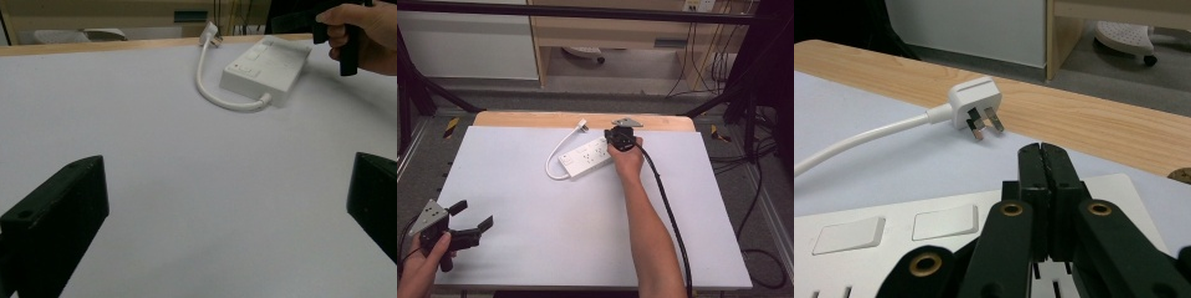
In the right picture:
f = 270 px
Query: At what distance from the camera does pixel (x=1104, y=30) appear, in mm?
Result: 1486 millimetres
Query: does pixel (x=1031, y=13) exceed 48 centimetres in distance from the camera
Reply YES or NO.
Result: YES
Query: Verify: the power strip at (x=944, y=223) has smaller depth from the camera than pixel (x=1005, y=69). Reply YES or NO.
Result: YES
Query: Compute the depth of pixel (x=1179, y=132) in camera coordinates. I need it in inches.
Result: 8.3 inches
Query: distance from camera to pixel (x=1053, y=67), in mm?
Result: 1357 millimetres
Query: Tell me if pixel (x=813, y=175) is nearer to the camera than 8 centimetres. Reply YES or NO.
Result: NO
